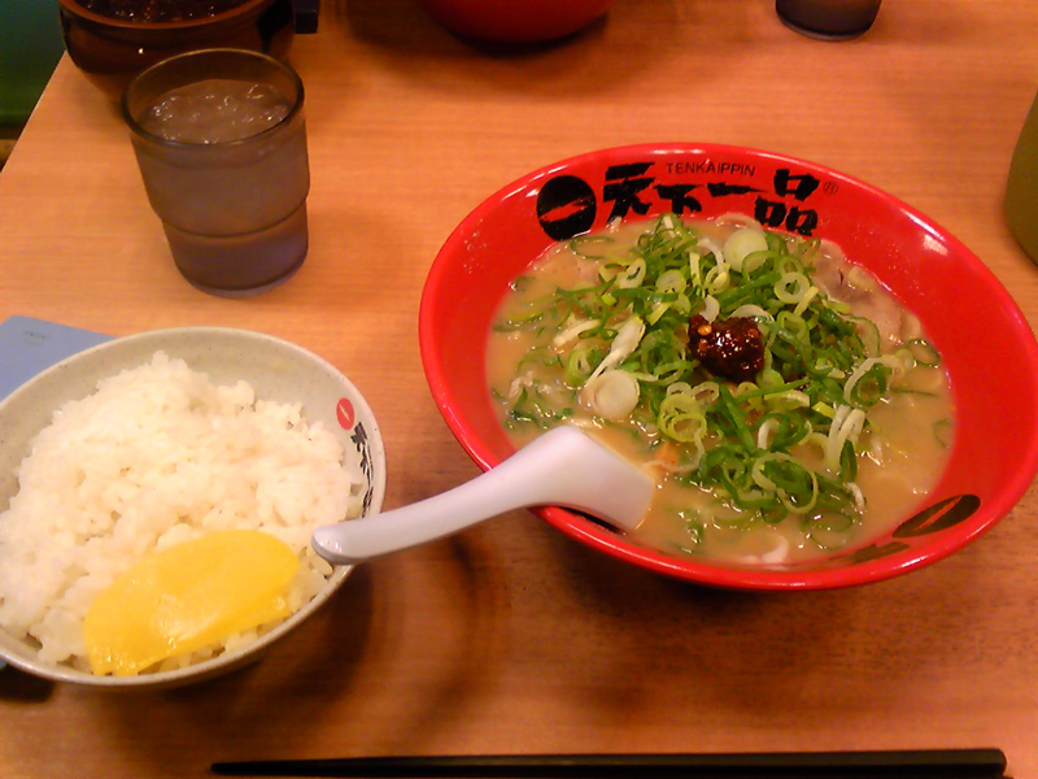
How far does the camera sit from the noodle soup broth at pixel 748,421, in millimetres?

446 millimetres

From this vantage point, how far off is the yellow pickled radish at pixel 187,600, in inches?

14.9 inches

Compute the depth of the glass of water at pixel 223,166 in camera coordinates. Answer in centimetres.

49.6 centimetres

